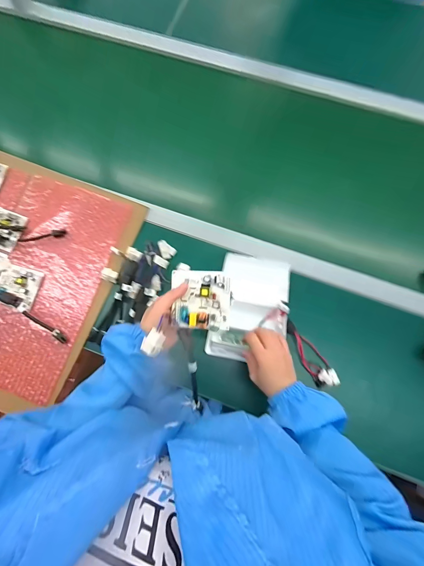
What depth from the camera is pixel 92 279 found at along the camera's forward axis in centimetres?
59.8

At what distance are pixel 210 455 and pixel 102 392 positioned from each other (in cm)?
17.0

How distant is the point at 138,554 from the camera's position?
0.621ft

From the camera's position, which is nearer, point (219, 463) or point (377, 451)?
point (219, 463)

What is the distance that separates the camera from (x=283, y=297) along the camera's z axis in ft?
1.885

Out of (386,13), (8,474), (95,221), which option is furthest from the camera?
(386,13)

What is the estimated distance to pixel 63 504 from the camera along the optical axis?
198mm

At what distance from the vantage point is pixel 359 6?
1.099m

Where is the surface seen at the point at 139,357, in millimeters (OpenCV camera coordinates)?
(-98, 101, 379)

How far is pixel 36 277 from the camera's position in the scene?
0.585 m

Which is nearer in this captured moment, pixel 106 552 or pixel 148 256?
pixel 106 552

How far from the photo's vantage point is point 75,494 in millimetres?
206

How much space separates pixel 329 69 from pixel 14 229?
1.345 m

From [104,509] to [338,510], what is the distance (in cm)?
19.4

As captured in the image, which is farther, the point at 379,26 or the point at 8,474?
the point at 379,26

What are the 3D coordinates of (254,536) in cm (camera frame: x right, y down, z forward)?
(3.0, 17.8, 19.3)

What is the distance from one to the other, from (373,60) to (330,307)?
1.042 meters

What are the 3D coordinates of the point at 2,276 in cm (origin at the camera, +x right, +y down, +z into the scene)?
(-44.6, -1.2, 59.4)

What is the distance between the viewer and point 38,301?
1.903 feet

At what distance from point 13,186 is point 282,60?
1194mm

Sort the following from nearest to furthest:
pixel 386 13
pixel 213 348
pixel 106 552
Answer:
pixel 106 552
pixel 213 348
pixel 386 13

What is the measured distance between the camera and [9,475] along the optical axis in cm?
24.0

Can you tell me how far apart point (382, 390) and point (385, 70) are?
1.213 metres
